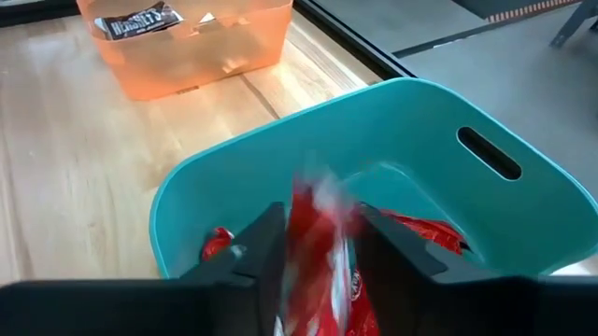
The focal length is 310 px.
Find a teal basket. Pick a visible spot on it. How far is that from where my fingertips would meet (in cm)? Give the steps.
Where the fingertips would meet: at (327, 217), depth ≈ 10.9 cm
Teal basket: at (439, 200), depth ≈ 23.7 cm
Ahead = object depth − fingertip depth = 23.7 − 10.9 = 12.8 cm
Right of the fingertips ≈ 10.1 cm
Down from the fingertips ≈ 0.9 cm
Distance = √(ahead² + right² + down²) = √(12.8² + 10.1² + 0.9²) = 16.3 cm
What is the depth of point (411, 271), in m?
0.07
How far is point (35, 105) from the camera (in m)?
0.28
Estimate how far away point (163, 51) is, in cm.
26.1
